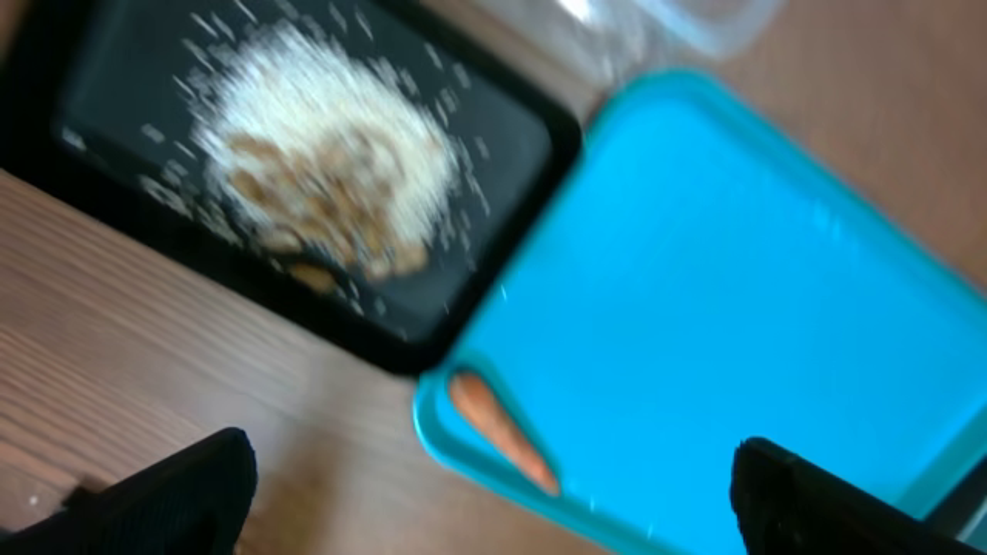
Input: Advance the TCP 50 centimetres along its approach direction: would it remain short of the carrot? Return a boolean.
Output: False
Input: Advance the TCP 10 centimetres along its approach direction: would it remain short of the black tray located at (64,108)? Return a boolean.
Output: True
Input: Left of the end effector or right of it, where's the black tray located at (64,108)?
Output: Left.
Input: Lateral offset, tool tip to the carrot? Round it.
Output: 1 centimetre left.
Input: Vertical misalignment, gripper frame, to the black tray located at (64,108): how much and which way? Round it.
Output: 4 centimetres up.
